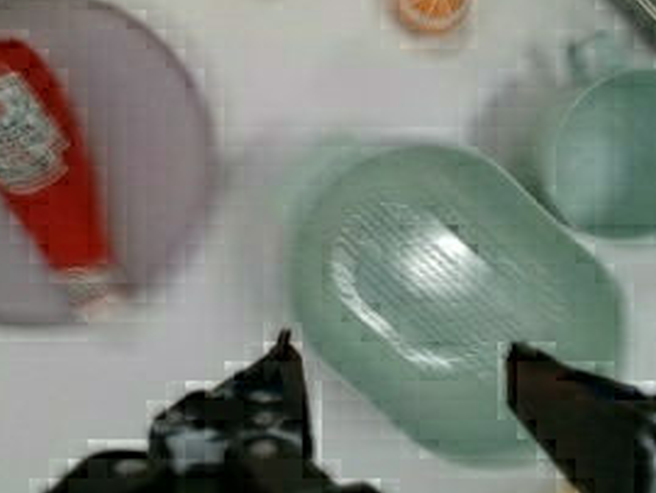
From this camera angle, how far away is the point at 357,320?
0.571 m

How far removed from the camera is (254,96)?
0.572 meters

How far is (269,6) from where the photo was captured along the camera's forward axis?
0.574m

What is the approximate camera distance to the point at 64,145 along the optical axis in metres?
0.517

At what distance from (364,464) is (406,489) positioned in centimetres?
3.6

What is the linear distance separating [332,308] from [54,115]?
0.804 feet

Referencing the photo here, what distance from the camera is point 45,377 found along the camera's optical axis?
555mm

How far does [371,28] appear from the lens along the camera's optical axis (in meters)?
0.583

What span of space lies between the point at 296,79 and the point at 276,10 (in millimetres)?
55

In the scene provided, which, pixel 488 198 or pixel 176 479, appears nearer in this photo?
pixel 176 479

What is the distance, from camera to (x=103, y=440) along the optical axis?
559mm

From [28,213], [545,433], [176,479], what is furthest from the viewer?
[28,213]

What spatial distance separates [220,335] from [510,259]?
0.732ft

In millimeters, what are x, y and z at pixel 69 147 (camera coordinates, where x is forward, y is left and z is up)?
(521, 183, 70)

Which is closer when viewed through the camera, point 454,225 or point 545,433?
point 545,433

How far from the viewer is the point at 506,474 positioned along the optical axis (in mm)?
589

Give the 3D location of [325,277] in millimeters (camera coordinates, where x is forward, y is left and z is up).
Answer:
(569, 2, -23)
